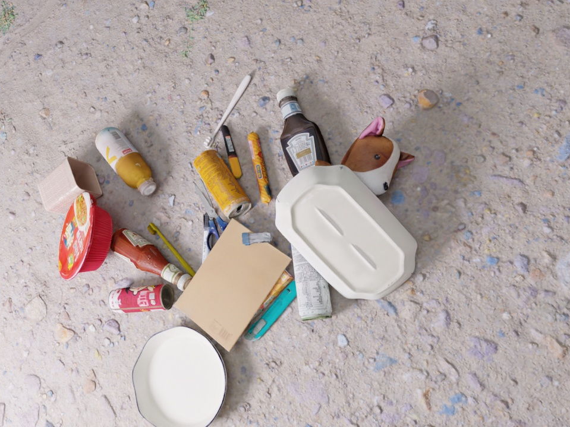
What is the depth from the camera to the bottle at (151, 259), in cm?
114.0
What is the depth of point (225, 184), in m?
1.071
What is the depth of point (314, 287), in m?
0.954
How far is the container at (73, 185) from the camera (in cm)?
126.0
